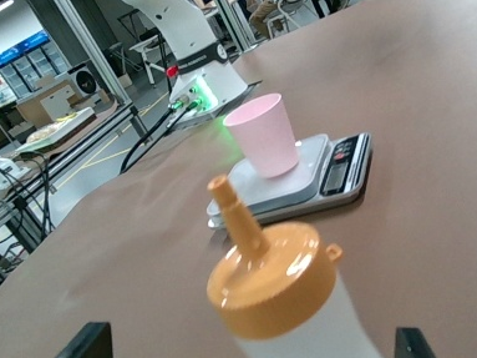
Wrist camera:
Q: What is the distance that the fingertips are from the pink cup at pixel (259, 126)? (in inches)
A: 15.7
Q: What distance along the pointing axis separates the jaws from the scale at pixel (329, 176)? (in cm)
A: 40.8
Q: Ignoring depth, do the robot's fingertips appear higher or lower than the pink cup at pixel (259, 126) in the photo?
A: lower
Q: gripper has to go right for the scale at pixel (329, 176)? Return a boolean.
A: true
